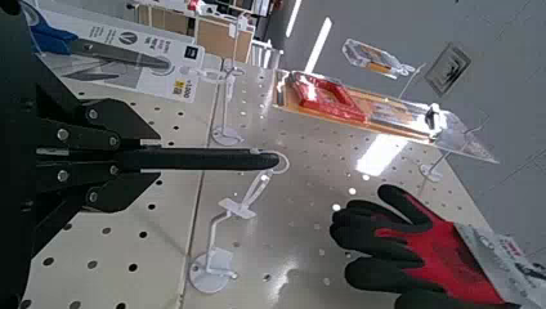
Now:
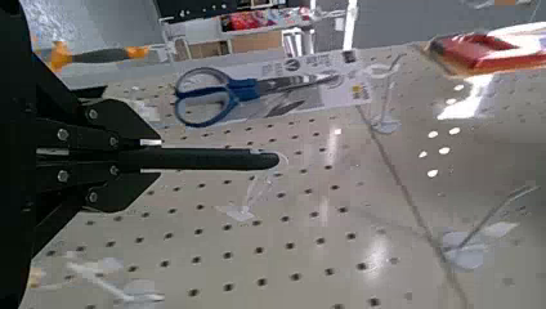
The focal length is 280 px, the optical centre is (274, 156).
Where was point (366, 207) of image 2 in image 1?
[145, 206]
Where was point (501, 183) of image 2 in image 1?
[293, 220]
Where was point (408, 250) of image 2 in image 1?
[157, 259]
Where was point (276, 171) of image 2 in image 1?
hidden
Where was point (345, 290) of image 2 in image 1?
[53, 285]
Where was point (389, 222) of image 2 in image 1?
[159, 227]
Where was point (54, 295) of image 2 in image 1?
out of view
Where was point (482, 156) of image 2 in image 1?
[293, 192]
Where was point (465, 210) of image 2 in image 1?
[243, 236]
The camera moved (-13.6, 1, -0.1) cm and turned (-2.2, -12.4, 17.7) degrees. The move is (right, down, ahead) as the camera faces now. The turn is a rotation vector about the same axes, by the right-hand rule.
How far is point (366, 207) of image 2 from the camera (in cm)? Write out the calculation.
Match in image 1: (145, 206)
Lens distortion: small
Without the rotation = (145, 206) rotated by (2.2, 12.4, -17.7) degrees = (230, 218)
Parallax in x = 230 - 366 = -136 px
Pixels from centre = 230 - 274 = -44 px
Depth = (focal length · move right - pixels from centre · move ahead) / parallax = (280 · (-13.6) - (-44) · (-0.1)) / (-136) = (-3808 - 4.4) / (-136) = -3812.4 / (-136) = 28.0 cm
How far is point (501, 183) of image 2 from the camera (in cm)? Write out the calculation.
Match in image 1: (293, 220)
Lens distortion: small
Without the rotation = (293, 220) rotated by (2.2, 12.4, -17.7) degrees = (372, 193)
Parallax in x = 372 - 501 = -129 px
Pixels from centre = 372 - 274 = 98 px
Depth = (focal length · move right - pixels from centre · move ahead) / parallax = (280 · (-13.6) - 98 · (-0.1)) / (-129) = (-3808 - (-9.8)) / (-129) = -3798.2 / (-129) = 29.4 cm
